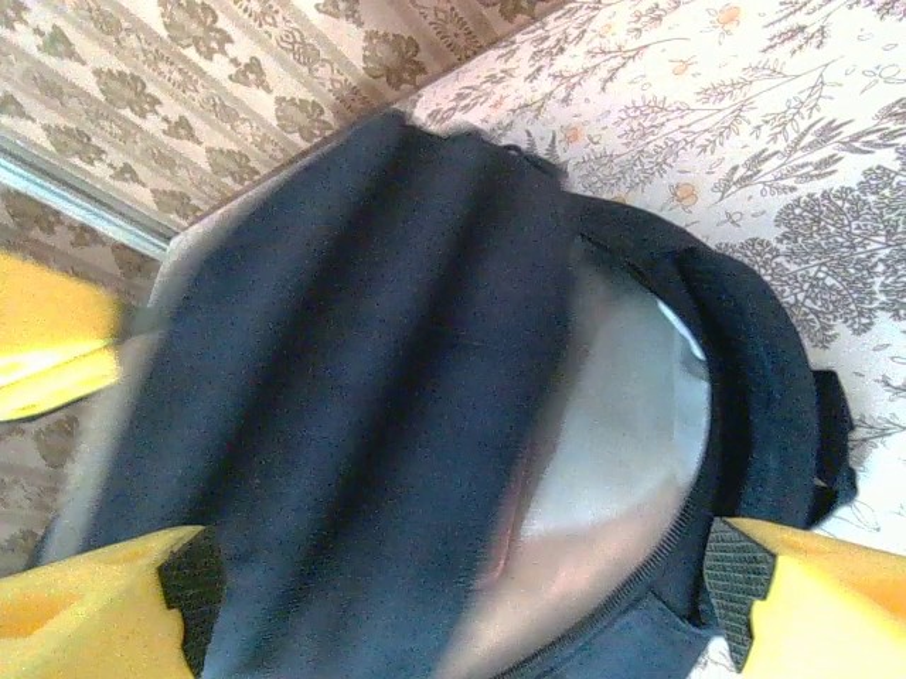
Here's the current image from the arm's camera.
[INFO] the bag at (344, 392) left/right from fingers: Left 33 mm.
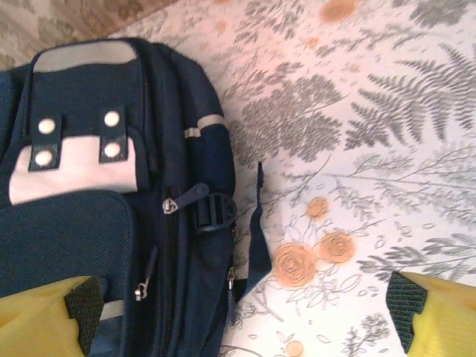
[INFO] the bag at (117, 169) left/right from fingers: Left 109 mm.
